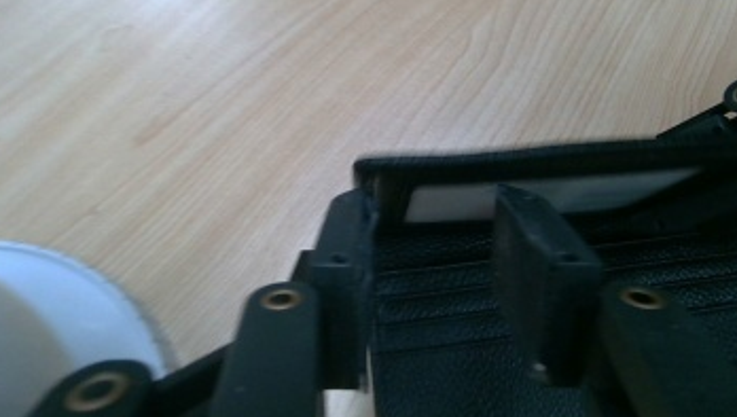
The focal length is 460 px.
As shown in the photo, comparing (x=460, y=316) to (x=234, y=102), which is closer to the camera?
(x=460, y=316)

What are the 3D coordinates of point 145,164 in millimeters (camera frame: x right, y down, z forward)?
(-99, -20, 207)

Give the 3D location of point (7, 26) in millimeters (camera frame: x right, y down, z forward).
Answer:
(-184, -93, 239)

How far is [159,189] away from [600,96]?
0.21m

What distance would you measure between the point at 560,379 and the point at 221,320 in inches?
5.43

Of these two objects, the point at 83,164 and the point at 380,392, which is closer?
the point at 380,392

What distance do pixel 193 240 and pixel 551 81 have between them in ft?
0.61

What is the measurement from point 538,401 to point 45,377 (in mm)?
147

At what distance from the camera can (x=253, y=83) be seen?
0.743 ft

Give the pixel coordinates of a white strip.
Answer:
(553, 193)

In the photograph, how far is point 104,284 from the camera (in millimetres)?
171

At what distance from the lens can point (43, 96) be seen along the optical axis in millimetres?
222

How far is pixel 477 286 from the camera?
17.8 centimetres

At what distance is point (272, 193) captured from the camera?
20.2 cm

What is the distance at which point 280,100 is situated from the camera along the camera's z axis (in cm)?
22.2

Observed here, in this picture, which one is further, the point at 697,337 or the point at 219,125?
the point at 219,125

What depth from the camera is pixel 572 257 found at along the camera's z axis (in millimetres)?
72

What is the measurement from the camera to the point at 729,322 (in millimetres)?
166
